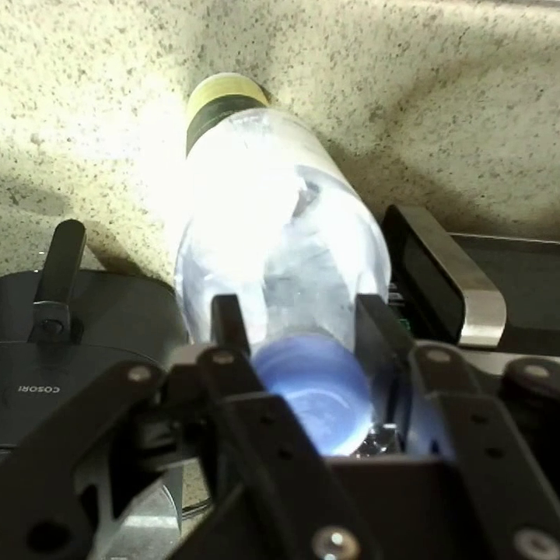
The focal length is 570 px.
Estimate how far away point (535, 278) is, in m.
0.556
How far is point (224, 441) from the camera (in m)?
0.095
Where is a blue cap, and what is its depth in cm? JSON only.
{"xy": [306, 368], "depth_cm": 15.0}
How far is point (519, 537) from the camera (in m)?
0.071
